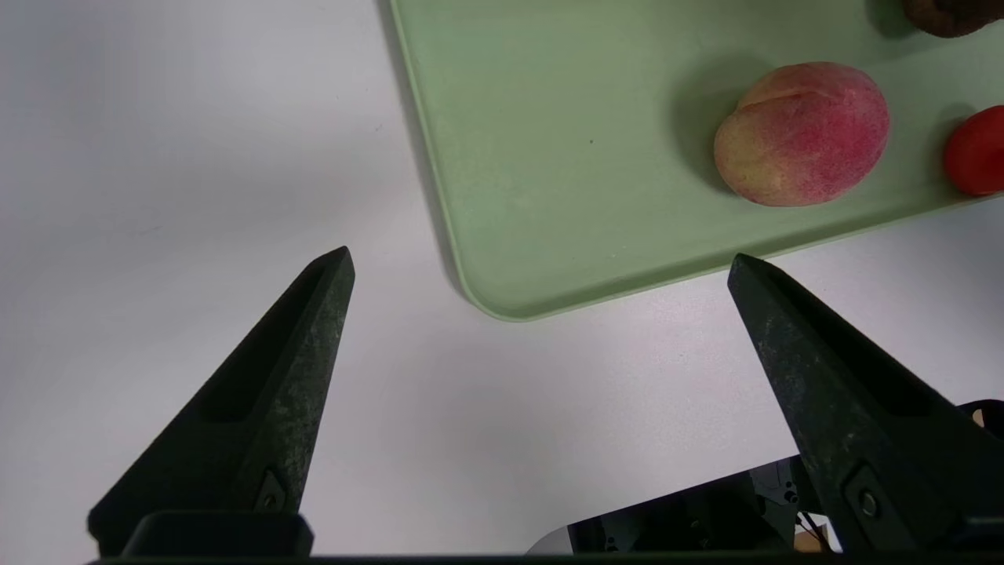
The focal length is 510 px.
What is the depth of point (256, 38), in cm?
25.2
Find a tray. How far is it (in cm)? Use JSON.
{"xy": [576, 91], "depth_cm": 27.4}
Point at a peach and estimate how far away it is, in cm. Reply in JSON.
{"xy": [800, 140], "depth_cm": 22.6}
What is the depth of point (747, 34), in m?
0.28
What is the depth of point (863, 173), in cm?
23.8
